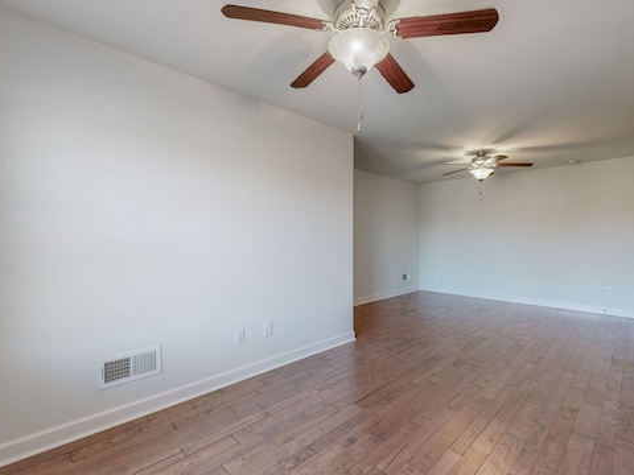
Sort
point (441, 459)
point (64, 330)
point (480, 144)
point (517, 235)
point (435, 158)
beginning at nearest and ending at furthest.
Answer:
1. point (441, 459)
2. point (64, 330)
3. point (480, 144)
4. point (435, 158)
5. point (517, 235)

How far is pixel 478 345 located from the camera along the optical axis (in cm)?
366

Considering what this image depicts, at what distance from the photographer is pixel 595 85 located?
94.9 inches

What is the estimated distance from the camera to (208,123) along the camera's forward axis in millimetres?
2807

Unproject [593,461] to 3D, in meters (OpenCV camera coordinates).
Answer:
(1.63, 1.31, 1.73)

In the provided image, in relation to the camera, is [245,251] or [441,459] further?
[245,251]

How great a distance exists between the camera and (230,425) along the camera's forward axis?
90.9 inches

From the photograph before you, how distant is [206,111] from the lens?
110 inches

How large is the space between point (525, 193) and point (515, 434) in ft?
16.6

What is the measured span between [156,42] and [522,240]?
247 inches

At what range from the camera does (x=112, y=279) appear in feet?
7.82

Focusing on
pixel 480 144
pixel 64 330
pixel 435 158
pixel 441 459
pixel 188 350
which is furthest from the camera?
pixel 435 158

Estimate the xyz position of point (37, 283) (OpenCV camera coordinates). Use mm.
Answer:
(-1668, 276, 2128)

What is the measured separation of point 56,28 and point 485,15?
2506 mm

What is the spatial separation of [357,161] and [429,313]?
9.21ft

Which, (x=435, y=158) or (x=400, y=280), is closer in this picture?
(x=435, y=158)

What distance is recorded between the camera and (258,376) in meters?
3.05

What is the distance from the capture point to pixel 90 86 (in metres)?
2.30

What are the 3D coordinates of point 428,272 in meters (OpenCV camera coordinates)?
(2.61, 0.81, 7.20)

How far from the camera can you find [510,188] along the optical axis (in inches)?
234

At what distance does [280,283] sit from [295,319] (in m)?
0.44

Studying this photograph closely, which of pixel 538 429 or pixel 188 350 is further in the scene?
pixel 188 350

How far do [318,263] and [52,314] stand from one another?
87.5 inches
